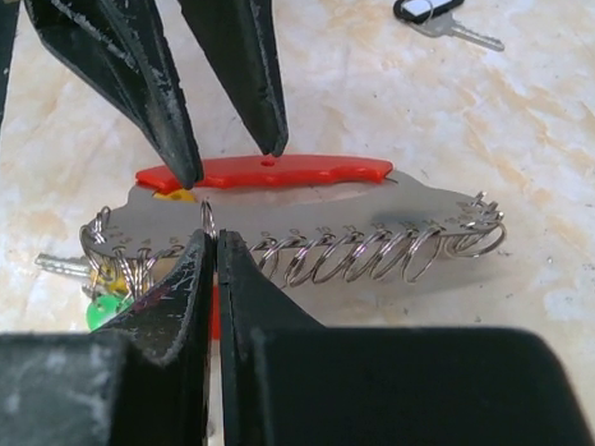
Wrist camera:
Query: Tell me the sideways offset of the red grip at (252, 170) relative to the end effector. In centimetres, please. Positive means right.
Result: 1.2
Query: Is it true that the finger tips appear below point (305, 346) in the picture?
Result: no
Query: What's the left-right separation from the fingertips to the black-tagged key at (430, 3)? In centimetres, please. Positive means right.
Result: 11.8
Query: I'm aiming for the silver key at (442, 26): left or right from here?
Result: right
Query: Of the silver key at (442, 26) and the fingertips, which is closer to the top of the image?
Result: the silver key at (442, 26)
